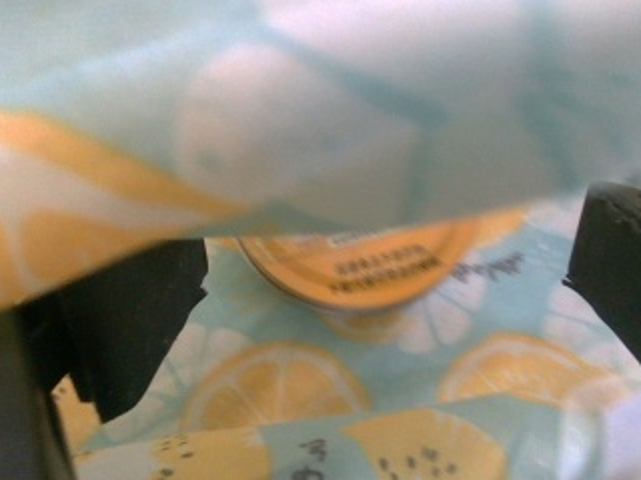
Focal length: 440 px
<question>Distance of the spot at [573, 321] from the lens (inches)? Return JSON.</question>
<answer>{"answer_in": 5.2}</answer>
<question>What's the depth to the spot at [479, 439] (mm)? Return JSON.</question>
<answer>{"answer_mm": 109}</answer>
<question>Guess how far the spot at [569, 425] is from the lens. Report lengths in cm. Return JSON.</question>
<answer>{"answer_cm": 12.3}</answer>
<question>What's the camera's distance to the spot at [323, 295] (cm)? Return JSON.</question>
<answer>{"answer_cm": 10.9}</answer>
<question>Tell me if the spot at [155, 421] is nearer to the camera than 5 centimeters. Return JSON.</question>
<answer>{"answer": false}</answer>
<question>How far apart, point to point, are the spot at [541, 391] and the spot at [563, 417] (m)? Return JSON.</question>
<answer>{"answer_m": 0.010}</answer>
